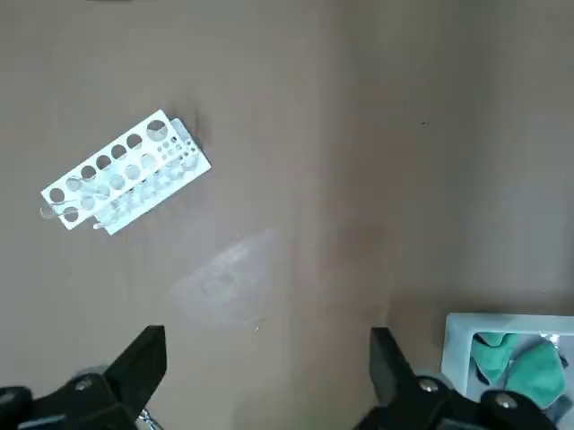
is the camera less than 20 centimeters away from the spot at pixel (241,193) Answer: no
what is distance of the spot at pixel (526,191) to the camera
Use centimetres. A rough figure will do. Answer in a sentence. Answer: That's 62 centimeters.
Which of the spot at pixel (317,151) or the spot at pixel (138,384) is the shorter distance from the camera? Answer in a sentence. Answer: The spot at pixel (138,384) sits closer.
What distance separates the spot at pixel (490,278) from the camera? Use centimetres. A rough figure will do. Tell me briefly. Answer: Approximately 64 centimeters.
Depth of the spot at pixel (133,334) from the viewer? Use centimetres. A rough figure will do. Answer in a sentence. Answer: It's about 65 centimeters away.
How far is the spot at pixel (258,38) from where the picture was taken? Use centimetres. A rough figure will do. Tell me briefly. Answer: Roughly 58 centimeters.
